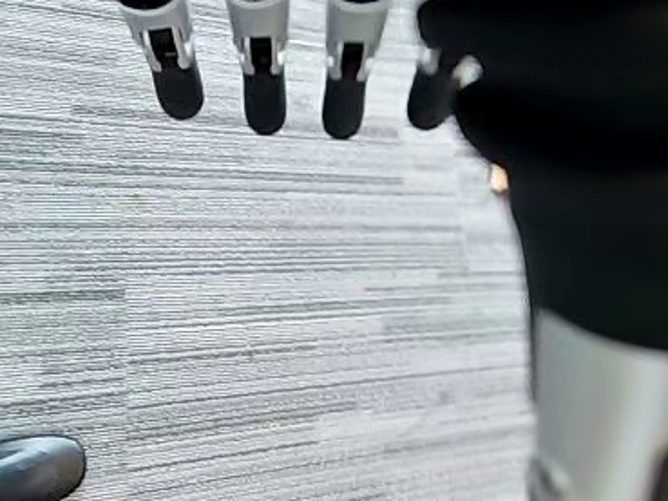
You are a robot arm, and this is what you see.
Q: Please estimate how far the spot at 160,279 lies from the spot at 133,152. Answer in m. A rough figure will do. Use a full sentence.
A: The distance separating the spot at 160,279 and the spot at 133,152 is roughly 0.14m.
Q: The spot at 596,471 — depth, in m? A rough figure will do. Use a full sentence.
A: In camera coordinates, the spot at 596,471 has a depth of 0.07m.
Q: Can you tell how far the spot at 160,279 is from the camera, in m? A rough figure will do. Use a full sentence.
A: Relative to the camera, the spot at 160,279 sits at a depth of 0.60m.
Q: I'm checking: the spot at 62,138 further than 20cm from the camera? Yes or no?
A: yes
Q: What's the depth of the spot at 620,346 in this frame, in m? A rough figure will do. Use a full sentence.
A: Relative to the camera, the spot at 620,346 sits at a depth of 0.06m.
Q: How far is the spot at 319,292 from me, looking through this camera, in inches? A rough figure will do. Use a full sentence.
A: The z-distance from the camera to the spot at 319,292 is 26in.
